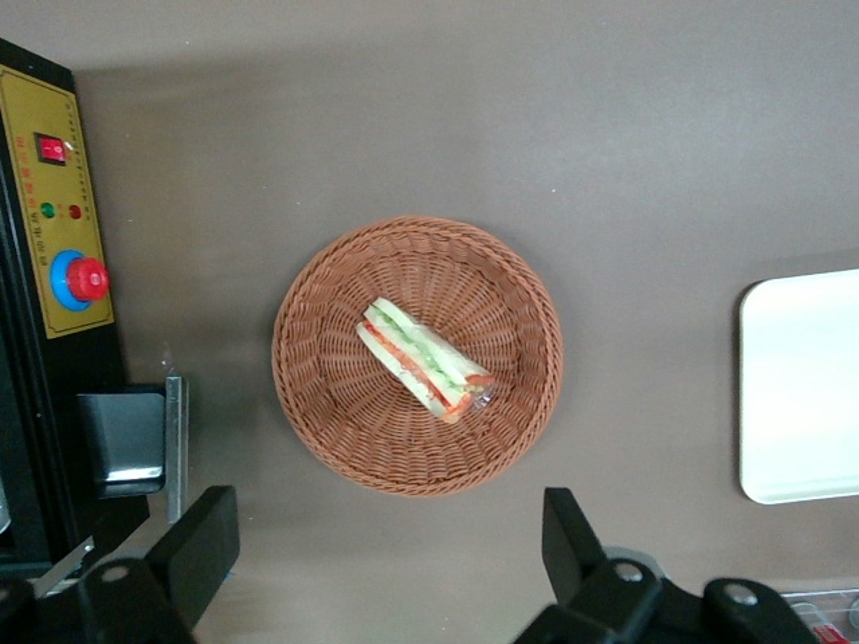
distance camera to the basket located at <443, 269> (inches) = 21.4
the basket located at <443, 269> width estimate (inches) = 11.5
